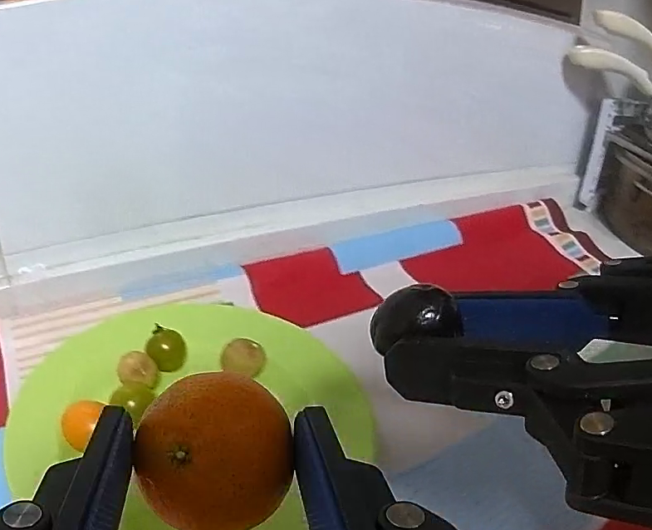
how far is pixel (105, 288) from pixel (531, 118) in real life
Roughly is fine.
505 mm

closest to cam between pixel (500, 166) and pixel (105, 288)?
pixel (105, 288)

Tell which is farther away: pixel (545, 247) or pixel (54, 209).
pixel (545, 247)

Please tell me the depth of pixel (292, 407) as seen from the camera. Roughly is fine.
309 mm

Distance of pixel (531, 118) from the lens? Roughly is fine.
566 mm

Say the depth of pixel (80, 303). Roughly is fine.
353 mm

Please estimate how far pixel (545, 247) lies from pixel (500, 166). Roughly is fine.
106 mm

